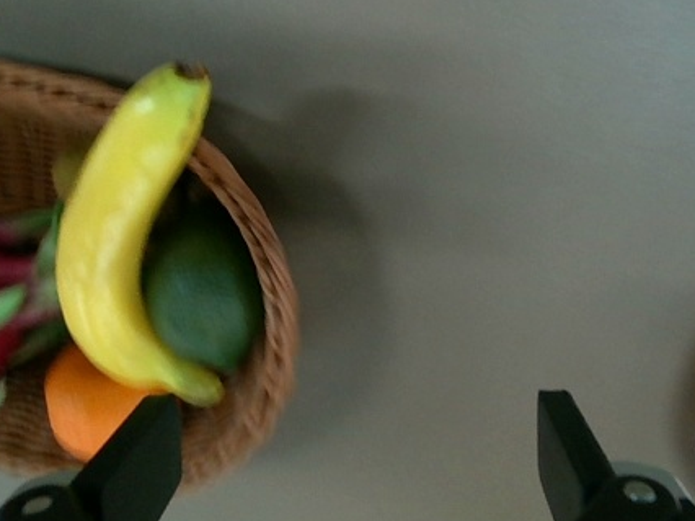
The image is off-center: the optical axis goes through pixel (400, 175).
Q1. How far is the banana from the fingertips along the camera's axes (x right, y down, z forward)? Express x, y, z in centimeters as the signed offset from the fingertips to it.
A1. (-10.8, -6.8, 12.1)

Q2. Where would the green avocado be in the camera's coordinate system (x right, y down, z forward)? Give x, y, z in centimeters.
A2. (-10.2, 6.0, 32.4)

